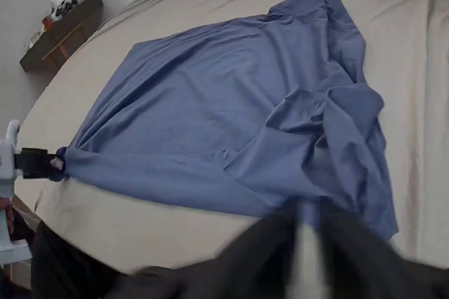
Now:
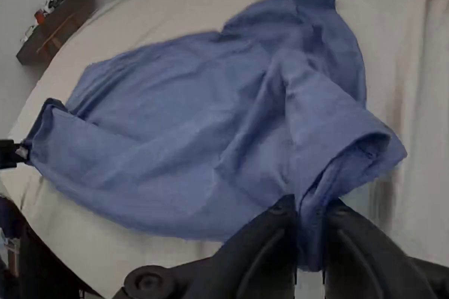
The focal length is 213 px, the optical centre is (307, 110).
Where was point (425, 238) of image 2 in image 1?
[443, 194]
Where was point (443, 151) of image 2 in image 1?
[448, 132]
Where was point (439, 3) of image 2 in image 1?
[436, 21]
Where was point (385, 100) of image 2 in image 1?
[400, 97]
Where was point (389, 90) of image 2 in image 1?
[403, 90]
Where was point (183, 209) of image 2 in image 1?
[250, 183]
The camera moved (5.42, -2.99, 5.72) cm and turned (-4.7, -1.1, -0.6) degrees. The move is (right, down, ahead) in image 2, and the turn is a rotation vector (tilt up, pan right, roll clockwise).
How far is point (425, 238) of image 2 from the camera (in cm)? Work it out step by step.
Match in image 1: (443, 194)
Lens distortion: too large to triangulate
Estimated depth ~ 14.2 cm
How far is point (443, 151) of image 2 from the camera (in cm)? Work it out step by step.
Match in image 1: (448, 132)
Lens distortion: too large to triangulate
Estimated depth ~ 18.7 cm
